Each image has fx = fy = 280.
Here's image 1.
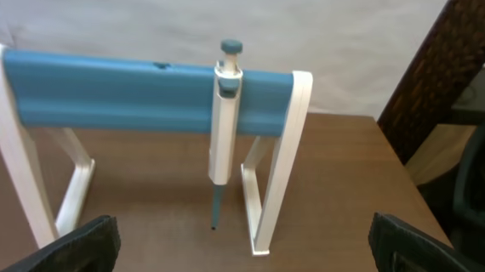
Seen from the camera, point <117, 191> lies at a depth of 466 millimeters.
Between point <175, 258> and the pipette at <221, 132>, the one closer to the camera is the pipette at <221, 132>.
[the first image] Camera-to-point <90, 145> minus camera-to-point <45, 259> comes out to 451 millimeters.
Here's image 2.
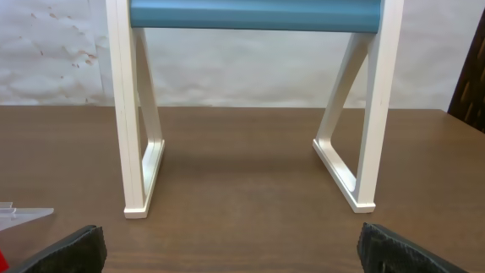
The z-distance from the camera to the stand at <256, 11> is 285 millimeters.
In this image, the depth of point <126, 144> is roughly 299 millimeters.
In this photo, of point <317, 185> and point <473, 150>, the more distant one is point <473, 150>.
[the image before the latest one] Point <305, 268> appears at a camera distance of 428 millimeters.
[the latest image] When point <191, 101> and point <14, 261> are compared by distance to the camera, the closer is point <14, 261>.
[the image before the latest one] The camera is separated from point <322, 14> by 528 millimeters.
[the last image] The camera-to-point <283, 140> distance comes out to 512 millimeters.
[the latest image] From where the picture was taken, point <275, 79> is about 616 millimeters away.
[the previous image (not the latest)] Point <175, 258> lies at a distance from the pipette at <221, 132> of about 240 millimeters.
